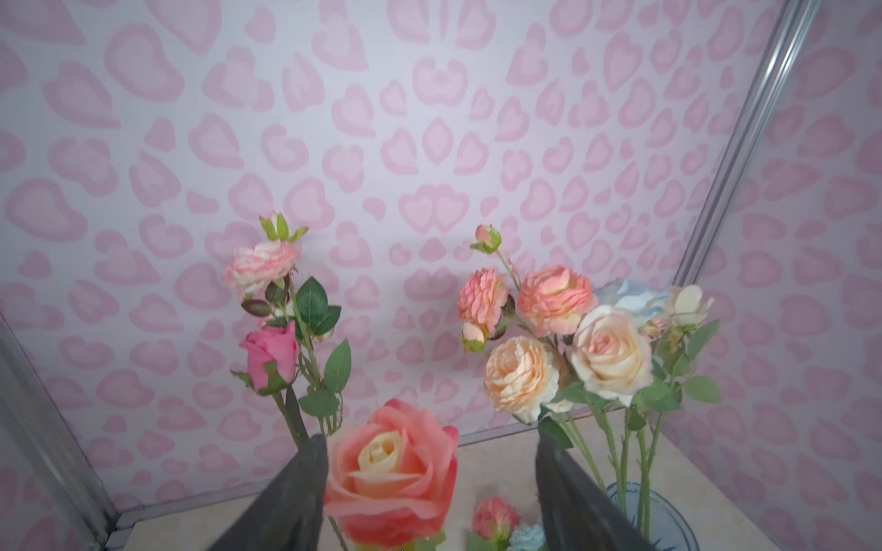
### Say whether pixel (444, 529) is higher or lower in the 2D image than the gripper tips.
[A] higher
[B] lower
B

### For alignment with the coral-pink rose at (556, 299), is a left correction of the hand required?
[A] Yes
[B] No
B

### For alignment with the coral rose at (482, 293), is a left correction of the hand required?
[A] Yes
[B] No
B

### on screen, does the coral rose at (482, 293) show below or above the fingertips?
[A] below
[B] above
B

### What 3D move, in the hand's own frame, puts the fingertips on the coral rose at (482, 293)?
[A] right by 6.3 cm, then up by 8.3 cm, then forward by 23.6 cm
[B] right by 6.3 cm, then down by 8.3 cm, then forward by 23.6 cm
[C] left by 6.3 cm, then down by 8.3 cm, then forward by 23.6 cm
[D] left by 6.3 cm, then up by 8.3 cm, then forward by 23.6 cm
B

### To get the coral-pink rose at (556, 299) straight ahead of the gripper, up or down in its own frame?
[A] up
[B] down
B

